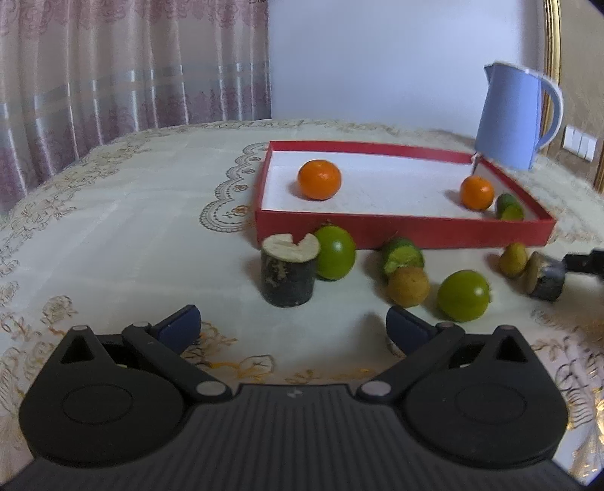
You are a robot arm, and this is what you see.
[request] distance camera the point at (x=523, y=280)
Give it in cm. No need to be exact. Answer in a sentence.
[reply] The depth of the point at (x=523, y=280) is 18 cm.
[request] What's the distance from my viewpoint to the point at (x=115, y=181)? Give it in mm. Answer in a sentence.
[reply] The distance from the camera to the point at (x=115, y=181) is 334 mm.
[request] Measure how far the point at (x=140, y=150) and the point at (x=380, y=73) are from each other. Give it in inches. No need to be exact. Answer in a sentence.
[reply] The point at (x=380, y=73) lies at a distance from the point at (x=140, y=150) of about 38 in.
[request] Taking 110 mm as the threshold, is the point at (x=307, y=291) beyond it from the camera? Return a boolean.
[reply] true
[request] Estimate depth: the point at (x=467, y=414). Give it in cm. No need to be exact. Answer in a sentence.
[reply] The point at (x=467, y=414) lies at roughly 4 cm from the camera.
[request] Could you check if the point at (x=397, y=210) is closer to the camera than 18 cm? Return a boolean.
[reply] false
